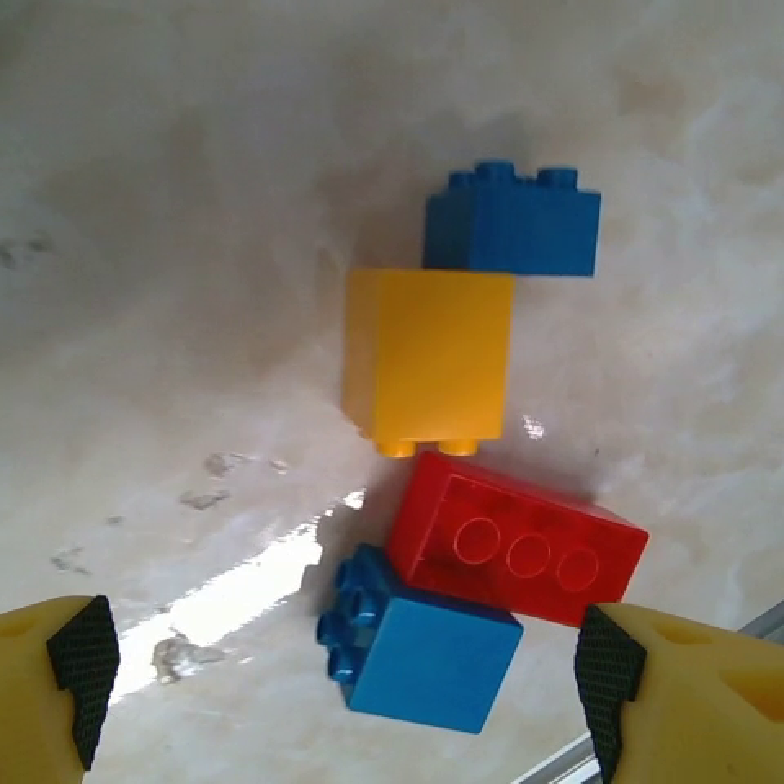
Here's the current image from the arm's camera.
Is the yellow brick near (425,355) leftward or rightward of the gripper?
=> right
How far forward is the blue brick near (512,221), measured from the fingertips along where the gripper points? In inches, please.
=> ~3 in
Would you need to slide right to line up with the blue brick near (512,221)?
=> yes
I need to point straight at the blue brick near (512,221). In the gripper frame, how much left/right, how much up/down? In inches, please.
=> right: 1 in / up: 2 in
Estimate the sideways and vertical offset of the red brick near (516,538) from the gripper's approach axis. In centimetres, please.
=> right: 4 cm / down: 3 cm
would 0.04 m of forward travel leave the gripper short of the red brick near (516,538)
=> yes
